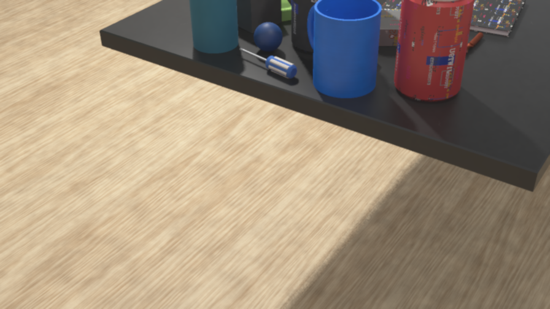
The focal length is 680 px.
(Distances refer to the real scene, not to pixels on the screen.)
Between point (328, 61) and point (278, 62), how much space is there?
0.310 feet

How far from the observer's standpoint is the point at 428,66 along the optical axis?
85.8 cm

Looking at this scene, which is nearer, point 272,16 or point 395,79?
point 395,79

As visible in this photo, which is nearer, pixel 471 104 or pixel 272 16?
pixel 471 104

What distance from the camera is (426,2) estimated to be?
2.681ft

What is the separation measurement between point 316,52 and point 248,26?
210mm

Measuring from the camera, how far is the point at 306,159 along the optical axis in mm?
1915

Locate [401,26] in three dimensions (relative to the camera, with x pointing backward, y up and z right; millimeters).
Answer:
(-866, 162, 160)

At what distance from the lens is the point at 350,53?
866 mm

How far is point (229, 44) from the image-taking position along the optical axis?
3.341ft

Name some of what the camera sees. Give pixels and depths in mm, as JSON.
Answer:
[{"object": "mug", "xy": [344, 46], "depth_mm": 861}, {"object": "screwdriver", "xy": [277, 65], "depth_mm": 948}, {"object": "ball", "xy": [267, 37], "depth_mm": 991}]

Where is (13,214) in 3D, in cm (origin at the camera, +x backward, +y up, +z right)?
(-173.5, -15.4, -66.4)

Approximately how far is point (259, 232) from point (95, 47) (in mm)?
1213

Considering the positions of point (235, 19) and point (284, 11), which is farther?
point (284, 11)

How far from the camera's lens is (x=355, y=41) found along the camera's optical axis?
858 mm

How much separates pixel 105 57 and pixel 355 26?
5.796ft

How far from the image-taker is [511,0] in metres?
1.144

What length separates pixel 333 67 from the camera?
883 millimetres
